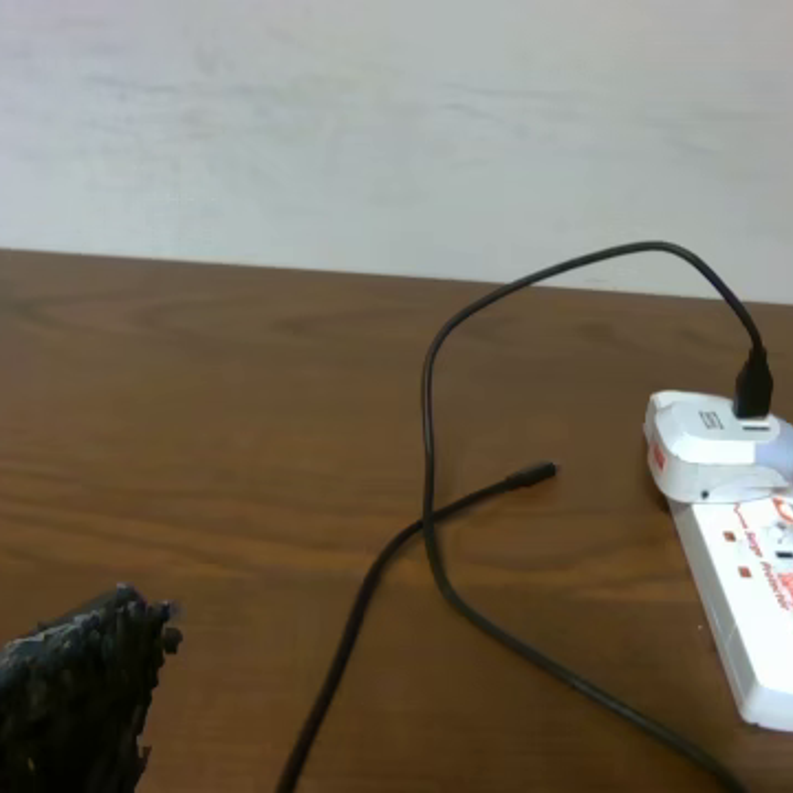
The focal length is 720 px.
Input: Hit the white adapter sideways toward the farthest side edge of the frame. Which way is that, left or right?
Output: left
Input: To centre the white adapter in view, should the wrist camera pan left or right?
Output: right
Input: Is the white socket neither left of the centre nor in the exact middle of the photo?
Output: yes
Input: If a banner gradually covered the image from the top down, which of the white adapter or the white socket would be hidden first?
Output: the white adapter
